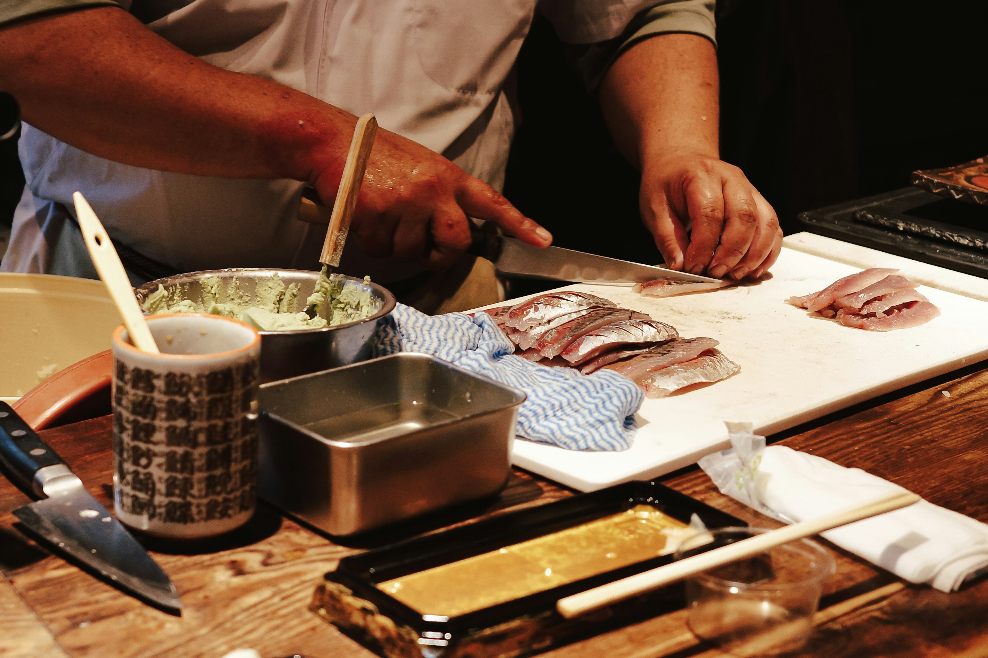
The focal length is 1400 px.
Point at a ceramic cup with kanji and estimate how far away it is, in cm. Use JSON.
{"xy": [186, 425], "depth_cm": 63.2}
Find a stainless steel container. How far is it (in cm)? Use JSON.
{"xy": [382, 441], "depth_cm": 65.7}
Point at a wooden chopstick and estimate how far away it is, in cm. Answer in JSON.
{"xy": [725, 556], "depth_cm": 61.0}
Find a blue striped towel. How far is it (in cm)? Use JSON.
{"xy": [544, 387], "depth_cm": 84.5}
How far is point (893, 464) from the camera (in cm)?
79.3
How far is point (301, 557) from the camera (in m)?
0.673
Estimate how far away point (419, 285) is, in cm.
121.2
